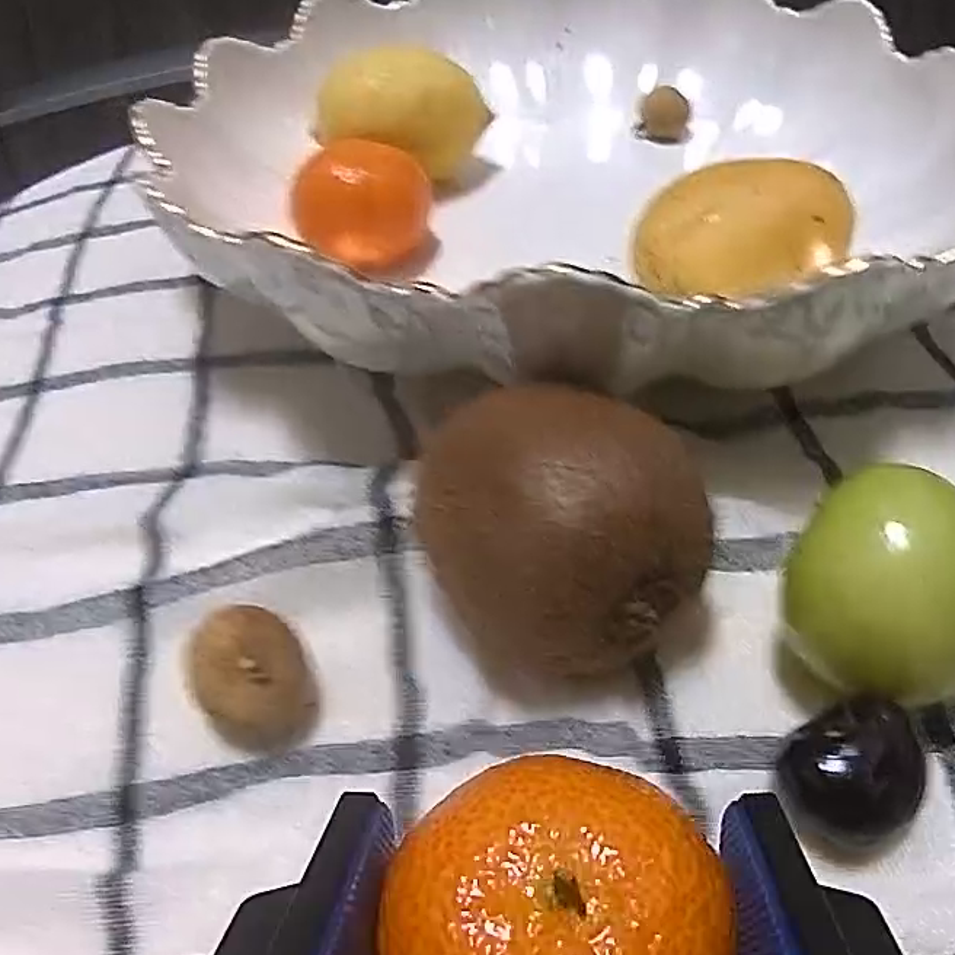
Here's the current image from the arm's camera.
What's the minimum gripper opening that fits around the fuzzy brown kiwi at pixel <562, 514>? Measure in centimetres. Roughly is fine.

approximately 5 cm

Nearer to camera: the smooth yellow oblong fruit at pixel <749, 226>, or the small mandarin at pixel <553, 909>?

the small mandarin

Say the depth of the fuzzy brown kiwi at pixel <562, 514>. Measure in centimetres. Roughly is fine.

approximately 16 cm

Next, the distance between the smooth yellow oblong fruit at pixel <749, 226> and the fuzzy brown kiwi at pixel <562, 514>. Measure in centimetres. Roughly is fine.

approximately 13 cm

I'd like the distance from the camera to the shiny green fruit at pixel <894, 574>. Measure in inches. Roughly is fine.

approximately 6 in

